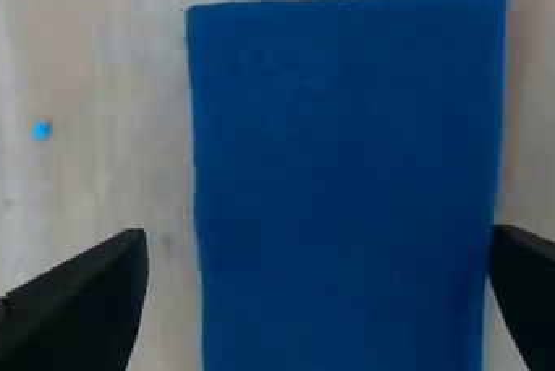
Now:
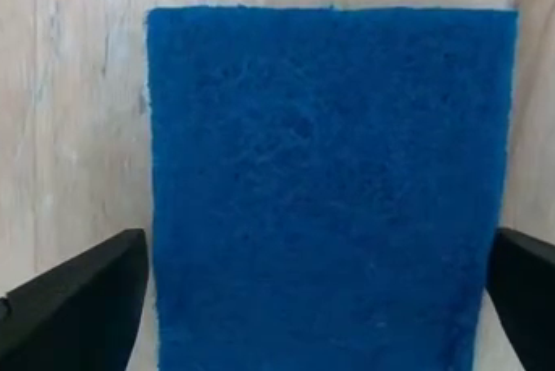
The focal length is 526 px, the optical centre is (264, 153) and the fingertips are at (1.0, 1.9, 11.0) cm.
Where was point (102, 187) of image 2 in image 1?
[151, 165]
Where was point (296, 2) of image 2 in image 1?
out of view
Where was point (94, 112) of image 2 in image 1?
[141, 101]
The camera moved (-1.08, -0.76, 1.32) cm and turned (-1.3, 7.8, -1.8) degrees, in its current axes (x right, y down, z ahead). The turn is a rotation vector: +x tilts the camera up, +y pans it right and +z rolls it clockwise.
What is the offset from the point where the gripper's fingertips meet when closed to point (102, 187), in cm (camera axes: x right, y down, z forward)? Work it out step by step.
Match in image 1: (151, 165)
Lens distortion: small
Without the rotation = (151, 165) rotated by (1.3, -7.8, 1.8) degrees = (73, 148)
Disparity in y = 148 - 187 = -39 px
Pixels from centre = 148 - 153 = -5 px
Depth = (focal length * move down - pixels from centre * move ahead) / disparity = (526 * (-0.76) - (-5) * 1.32) / (-39) = (-399.76 - (-6.6)) / (-39) = -393.16 / (-39) = 10.1 cm
Right of the camera = (x - centre x) * depth / focal length = (102 - 264) * 10.1 / 526 = -3.1 cm
Down from the camera = (y - centre y) * depth / focal length = (187 - 153) * 10.1 / 526 = 0.7 cm
Offset = (right, down, depth) - fingertips = (-3.1, 0.7, 10.1) - (1.0, 1.9, 11.0) = (-4.1, -1.2, -0.9) cm
Between the fingers? maybe
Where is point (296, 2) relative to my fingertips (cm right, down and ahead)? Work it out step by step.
Match in image 1: out of view, so can't triangulate
Estimated depth ~ 9.3 cm
Right of the camera = (x - centre x) * depth / focal length = (296 - 264) * 9.3 / 526 = 0.6 cm
Down from the camera = (y - centre y) * depth / focal length = (2 - 153) * 9.3 / 526 = -2.7 cm
Offset = (right, down, depth) - fingertips = (0.6, -2.7, 9.3) - (1.0, 1.9, 11.0) = (-0.4, -4.6, -1.7) cm
Between the fingers? no
